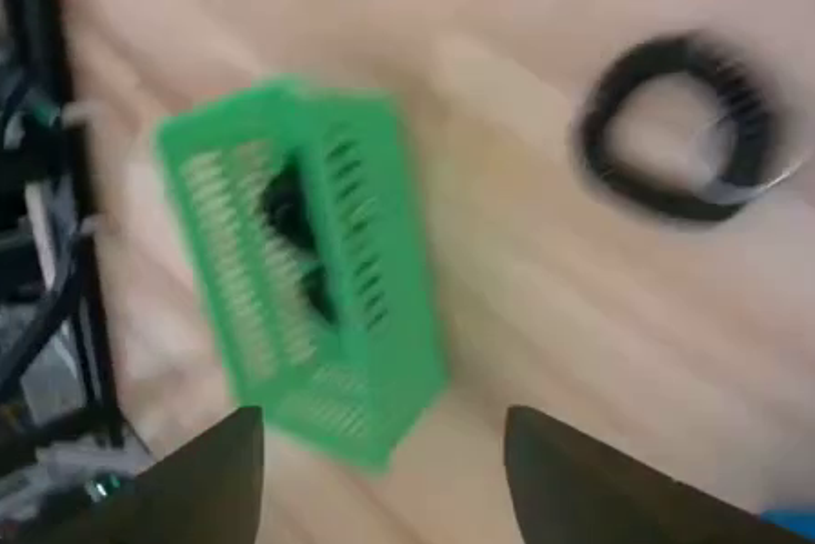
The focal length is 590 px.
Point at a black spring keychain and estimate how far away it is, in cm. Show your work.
Position in the image: (672, 55)
Endpoints: (621, 59), (736, 212)
Size in pixels = sqrt((736 - 621)^2 + (212 - 59)^2) = 191 px
True size ≈ 5.1 cm
Depth = focal length * true size / size in pixels = 590 * 5.1 / 191 = 15.8 cm
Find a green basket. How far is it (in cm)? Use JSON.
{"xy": [341, 375], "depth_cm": 31.1}
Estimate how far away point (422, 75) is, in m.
0.214
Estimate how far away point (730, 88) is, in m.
0.143
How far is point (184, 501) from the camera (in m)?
0.068
